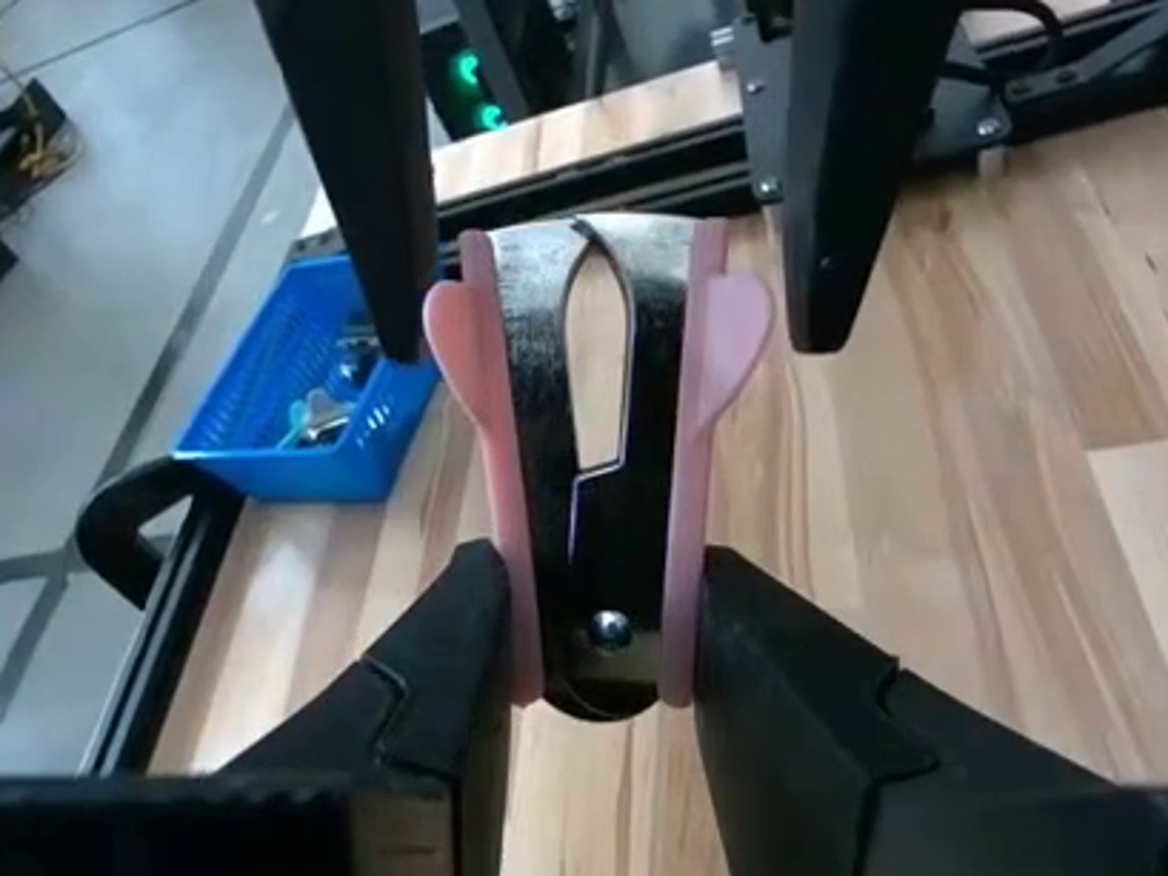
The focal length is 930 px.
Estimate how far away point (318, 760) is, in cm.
6.1
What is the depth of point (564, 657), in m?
0.101
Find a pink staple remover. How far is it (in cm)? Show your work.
Position in the image: (598, 523)
Opposite edges: (583, 218), (656, 701)
Span in pixels = √((656 − 583)² + (701 − 218)²) = 488 px
True span ≈ 5.3 cm
Depth = focal length × true span ÷ span in pixels = 930 × 5.3 ÷ 488 = 10.1 cm
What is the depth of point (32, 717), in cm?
177.2
